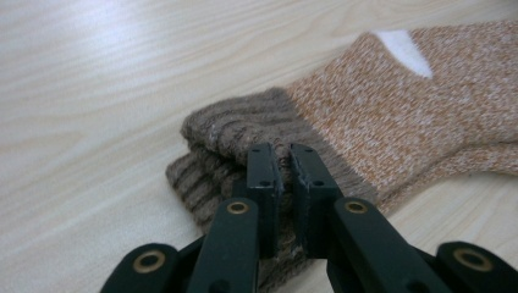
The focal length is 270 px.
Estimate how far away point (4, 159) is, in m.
0.144
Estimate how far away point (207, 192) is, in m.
0.126
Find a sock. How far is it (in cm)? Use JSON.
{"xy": [403, 112], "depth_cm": 18.4}
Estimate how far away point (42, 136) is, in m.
0.153
